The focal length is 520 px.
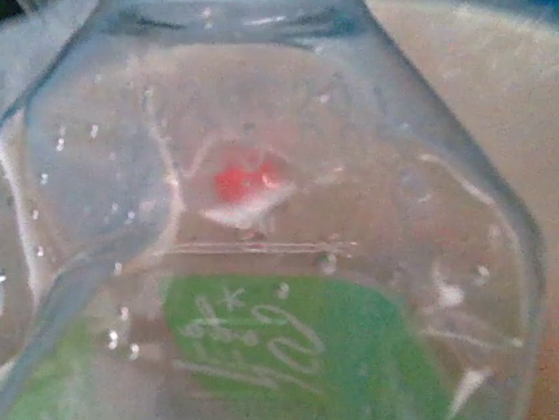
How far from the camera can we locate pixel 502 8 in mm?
164

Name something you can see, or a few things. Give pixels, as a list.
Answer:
- green-labelled clear bottle [239,323]

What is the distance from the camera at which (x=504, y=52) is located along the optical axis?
16.6cm

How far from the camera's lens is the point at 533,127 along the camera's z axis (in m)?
0.176

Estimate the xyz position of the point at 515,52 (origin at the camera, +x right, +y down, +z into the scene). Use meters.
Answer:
(0.069, -0.046, 0.164)

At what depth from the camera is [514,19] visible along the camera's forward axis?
0.531 feet

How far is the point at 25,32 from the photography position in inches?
7.14

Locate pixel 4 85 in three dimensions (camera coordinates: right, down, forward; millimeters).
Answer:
(-96, -44, 176)

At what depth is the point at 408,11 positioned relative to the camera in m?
0.172

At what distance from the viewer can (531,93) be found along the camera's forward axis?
0.552 feet

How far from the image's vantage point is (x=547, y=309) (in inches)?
8.23
